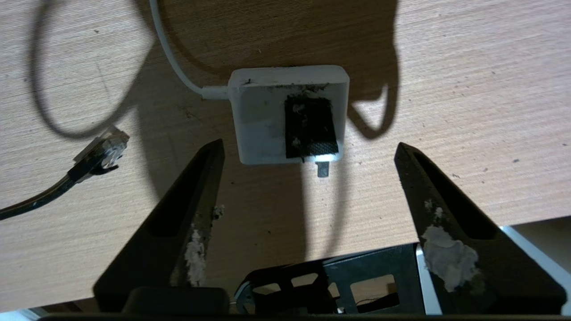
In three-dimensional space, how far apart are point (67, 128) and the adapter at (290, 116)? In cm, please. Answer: approx. 14.0 centimetres
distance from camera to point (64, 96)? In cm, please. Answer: approx. 16.4 centimetres
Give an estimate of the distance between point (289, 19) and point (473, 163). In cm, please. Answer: approx. 15.8 centimetres
